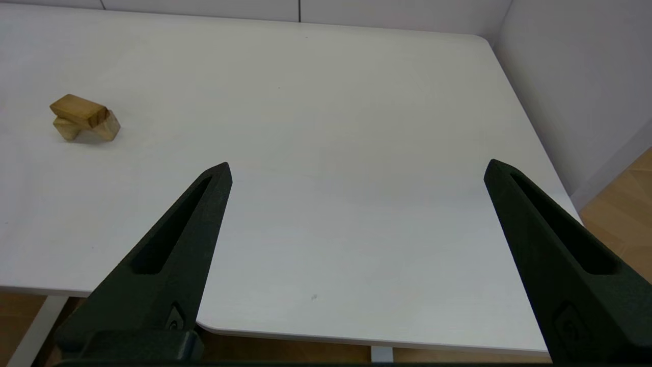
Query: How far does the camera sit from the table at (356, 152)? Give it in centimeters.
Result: ~43.4 cm
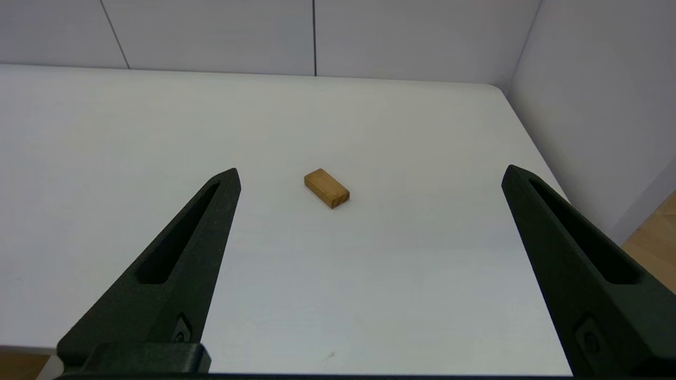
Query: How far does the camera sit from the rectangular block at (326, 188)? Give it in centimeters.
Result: ~42.4 cm
